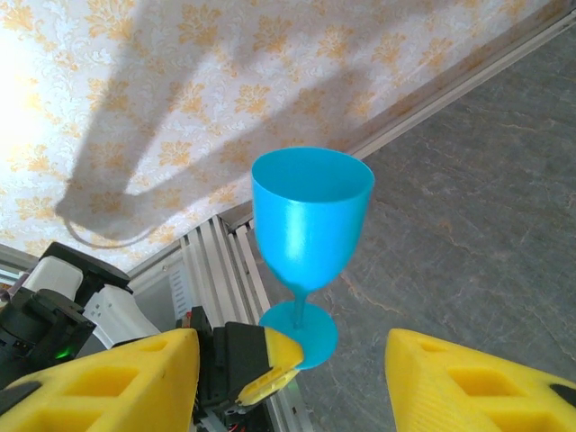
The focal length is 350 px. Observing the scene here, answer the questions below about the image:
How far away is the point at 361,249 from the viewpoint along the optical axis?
0.501 metres

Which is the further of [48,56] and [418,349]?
[48,56]

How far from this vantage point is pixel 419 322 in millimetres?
423

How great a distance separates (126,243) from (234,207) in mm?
206

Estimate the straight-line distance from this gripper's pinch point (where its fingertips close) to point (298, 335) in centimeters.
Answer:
22.8

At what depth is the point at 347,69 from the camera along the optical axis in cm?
53.4

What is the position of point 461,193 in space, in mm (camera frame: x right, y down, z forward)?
(229, -26, 473)

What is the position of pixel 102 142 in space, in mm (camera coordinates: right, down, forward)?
(-261, -97, 481)

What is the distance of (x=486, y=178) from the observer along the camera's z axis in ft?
1.532

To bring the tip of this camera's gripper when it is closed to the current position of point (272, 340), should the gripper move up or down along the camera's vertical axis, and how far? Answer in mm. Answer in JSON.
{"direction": "down", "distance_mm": 70}

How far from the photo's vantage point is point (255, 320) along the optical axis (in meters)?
0.536

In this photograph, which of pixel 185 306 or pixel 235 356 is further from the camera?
pixel 185 306

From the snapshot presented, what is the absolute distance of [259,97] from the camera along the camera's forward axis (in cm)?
51.6

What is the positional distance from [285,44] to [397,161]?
0.236m

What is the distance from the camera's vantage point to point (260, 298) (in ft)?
1.779

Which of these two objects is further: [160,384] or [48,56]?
[48,56]

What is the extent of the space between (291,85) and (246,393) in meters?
0.412

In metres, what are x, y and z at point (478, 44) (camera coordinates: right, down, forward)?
(0.314, -0.284, 0.587)

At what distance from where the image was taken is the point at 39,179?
0.488 metres

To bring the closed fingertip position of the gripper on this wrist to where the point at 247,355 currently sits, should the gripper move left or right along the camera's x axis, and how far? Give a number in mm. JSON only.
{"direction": "left", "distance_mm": 36}

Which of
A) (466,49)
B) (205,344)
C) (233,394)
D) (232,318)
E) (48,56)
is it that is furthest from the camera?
(466,49)

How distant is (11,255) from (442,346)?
68.5cm

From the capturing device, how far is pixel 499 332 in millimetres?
382

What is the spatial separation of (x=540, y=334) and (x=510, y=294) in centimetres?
4.7

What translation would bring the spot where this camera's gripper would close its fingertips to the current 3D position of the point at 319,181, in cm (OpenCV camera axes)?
(1.9, -5.7, 15.5)

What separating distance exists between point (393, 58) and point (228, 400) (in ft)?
1.706

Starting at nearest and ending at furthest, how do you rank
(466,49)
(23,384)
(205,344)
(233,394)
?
(23,384), (233,394), (205,344), (466,49)
